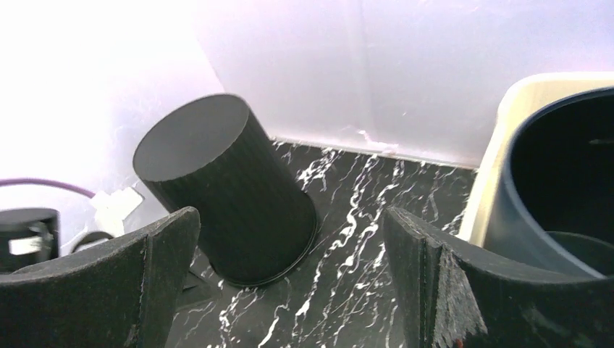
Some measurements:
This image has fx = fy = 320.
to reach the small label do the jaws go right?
no
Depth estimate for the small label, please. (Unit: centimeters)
approx. 28.4 cm
